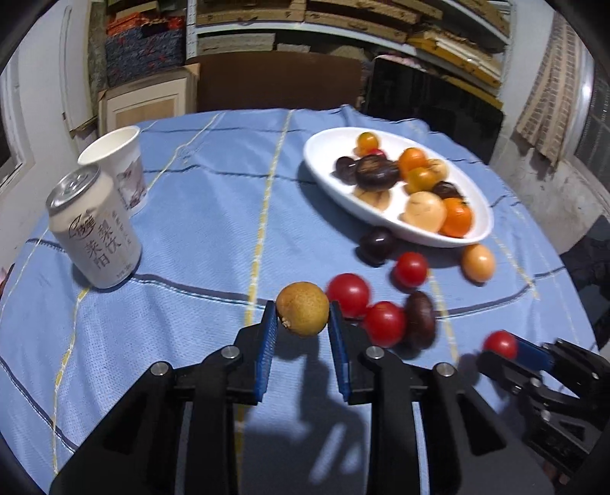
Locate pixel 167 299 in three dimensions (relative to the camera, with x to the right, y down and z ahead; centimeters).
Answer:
(-10.2, 3.7, 15.4)

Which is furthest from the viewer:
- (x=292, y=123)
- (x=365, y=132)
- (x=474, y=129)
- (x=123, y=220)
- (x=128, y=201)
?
(x=474, y=129)

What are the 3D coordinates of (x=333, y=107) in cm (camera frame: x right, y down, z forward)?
(16.9, -74.9, 105.2)

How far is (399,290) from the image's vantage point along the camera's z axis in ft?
0.595

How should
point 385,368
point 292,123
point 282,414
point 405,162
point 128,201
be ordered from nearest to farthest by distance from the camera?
point 385,368 → point 282,414 → point 128,201 → point 405,162 → point 292,123

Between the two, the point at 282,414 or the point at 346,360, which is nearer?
the point at 346,360

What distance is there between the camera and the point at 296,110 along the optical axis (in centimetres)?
46.0

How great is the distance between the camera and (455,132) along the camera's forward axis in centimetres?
102.9

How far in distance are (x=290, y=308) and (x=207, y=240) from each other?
12.1 centimetres

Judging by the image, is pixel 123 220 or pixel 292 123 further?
pixel 292 123

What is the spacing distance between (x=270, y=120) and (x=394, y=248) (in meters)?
0.365

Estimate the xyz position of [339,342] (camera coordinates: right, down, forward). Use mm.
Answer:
(15, 37, 88)

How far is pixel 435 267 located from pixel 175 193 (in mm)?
289

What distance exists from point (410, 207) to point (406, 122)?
431 millimetres

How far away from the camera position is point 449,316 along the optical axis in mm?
167

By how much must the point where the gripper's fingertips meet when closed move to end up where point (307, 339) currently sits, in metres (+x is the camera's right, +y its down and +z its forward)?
(0.005, 0.024, 0.018)

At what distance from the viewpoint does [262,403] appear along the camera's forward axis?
0.385 ft

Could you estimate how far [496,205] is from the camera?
0.967 feet

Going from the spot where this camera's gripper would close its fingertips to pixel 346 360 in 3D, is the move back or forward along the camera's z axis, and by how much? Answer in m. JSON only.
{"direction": "back", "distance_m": 0.053}

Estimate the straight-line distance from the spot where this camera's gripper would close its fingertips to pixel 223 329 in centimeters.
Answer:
5.8

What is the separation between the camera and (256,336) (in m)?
0.092

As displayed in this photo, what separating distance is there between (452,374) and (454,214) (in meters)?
0.193

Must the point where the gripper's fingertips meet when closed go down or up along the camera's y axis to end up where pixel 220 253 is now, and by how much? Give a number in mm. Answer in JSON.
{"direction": "up", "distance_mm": 33}

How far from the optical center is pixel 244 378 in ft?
0.227

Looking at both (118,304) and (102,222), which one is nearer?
(102,222)

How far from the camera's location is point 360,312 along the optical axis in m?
0.147

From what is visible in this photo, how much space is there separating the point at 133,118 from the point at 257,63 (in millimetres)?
720
